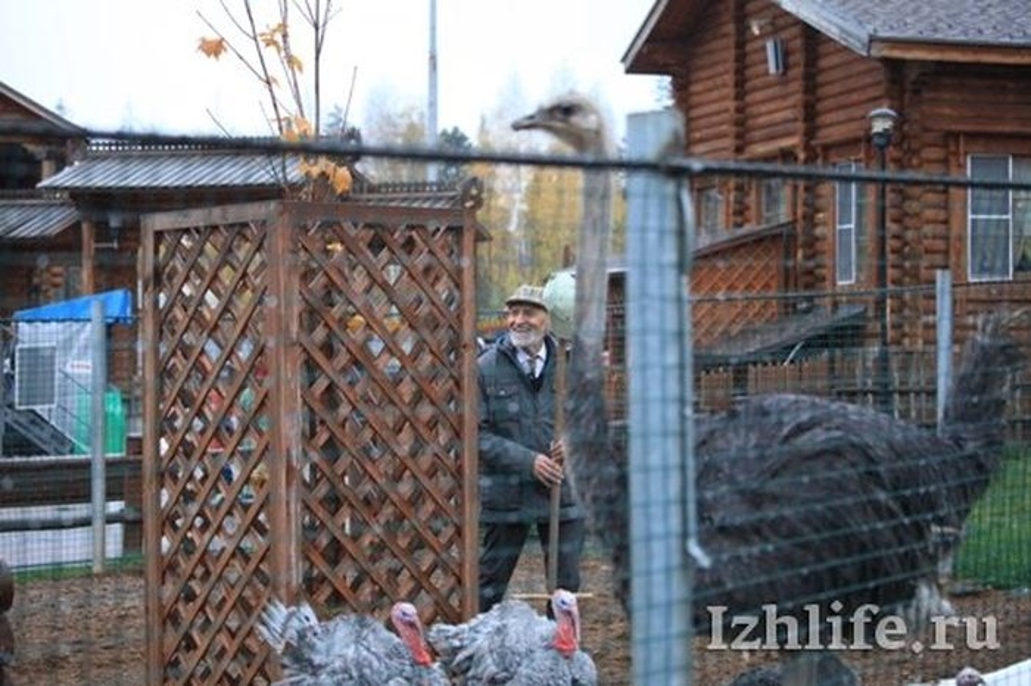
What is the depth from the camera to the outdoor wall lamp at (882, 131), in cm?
1496.1
